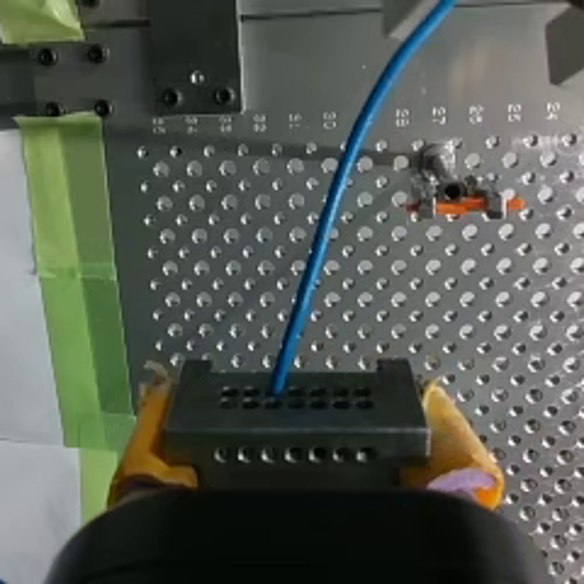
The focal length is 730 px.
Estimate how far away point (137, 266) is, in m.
0.453
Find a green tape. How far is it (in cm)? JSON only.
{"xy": [62, 139], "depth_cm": 43.6}
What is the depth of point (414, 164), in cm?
41.4
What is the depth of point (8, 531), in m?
0.530
